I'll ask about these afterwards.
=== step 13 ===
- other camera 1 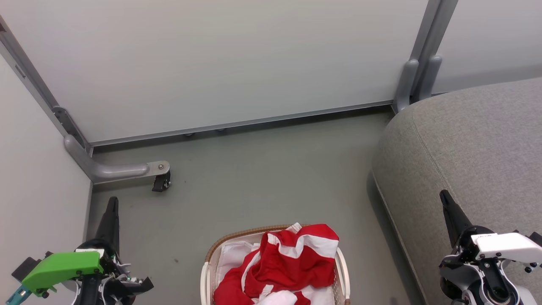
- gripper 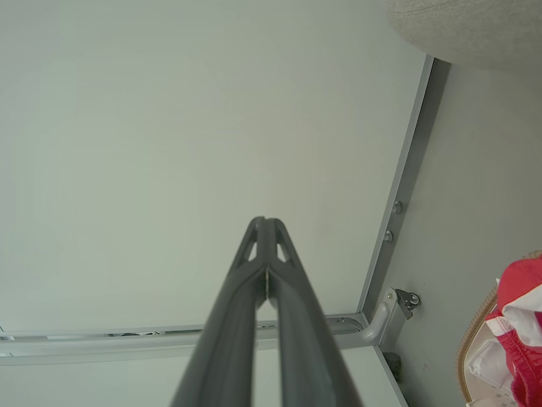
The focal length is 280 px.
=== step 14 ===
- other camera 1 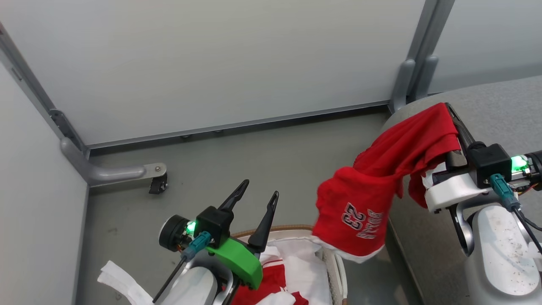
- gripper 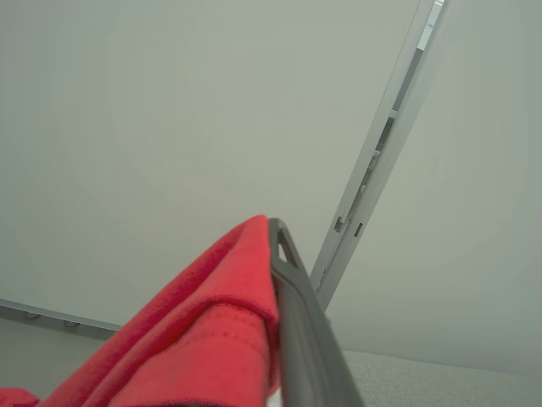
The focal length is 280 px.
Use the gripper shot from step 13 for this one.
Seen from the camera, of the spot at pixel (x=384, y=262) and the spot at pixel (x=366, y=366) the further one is the spot at pixel (x=384, y=262).
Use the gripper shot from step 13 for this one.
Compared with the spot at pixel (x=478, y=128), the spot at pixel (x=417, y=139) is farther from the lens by 7.5 inches.
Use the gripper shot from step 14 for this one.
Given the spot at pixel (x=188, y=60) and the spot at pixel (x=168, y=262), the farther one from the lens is the spot at pixel (x=168, y=262).
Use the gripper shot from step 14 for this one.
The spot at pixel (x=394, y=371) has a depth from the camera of 17.2 inches.
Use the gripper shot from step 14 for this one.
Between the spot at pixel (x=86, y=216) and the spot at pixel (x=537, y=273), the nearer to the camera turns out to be the spot at pixel (x=86, y=216).
